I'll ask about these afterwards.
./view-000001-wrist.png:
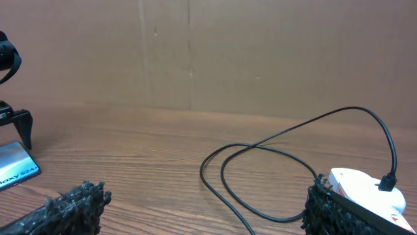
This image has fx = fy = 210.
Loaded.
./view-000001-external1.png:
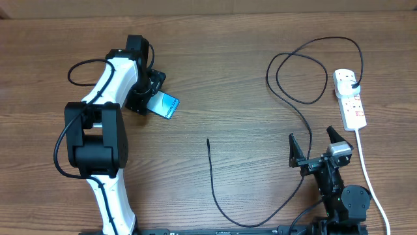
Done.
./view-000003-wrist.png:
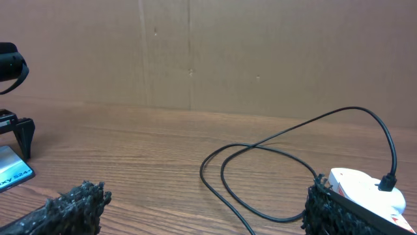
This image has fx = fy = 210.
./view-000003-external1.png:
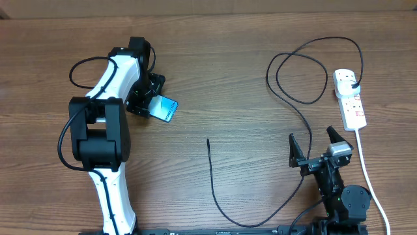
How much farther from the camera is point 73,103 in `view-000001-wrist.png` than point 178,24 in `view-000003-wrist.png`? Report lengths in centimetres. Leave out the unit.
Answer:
14.4
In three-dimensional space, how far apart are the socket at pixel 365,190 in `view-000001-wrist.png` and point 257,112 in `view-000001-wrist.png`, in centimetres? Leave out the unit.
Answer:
37.1
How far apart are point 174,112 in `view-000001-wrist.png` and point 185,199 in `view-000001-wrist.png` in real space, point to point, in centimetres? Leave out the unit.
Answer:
34.9
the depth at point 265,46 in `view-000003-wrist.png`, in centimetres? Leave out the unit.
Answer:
55.1
